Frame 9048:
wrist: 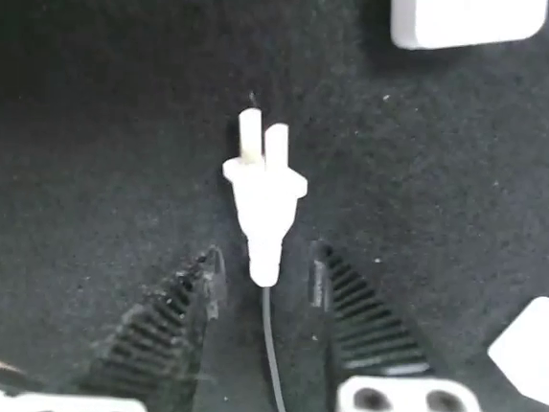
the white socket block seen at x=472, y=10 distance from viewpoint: 10 centimetres
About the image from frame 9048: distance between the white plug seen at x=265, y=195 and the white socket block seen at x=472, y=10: 7 centimetres
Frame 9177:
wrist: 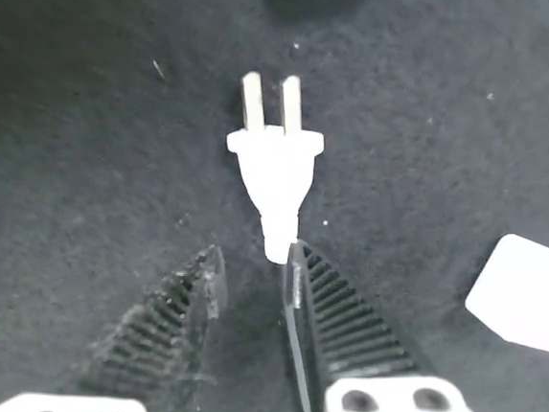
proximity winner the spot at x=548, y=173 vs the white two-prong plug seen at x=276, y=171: the white two-prong plug seen at x=276, y=171
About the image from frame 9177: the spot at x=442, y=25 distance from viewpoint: 12 centimetres
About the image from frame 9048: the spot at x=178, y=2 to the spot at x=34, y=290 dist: 10 centimetres
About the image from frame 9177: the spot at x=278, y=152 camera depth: 12 centimetres
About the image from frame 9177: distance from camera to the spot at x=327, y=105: 13 centimetres
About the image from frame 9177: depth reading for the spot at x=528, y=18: 13 centimetres
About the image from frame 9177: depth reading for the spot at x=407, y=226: 14 centimetres
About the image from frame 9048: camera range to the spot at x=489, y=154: 14 centimetres
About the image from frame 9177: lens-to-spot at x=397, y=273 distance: 15 centimetres
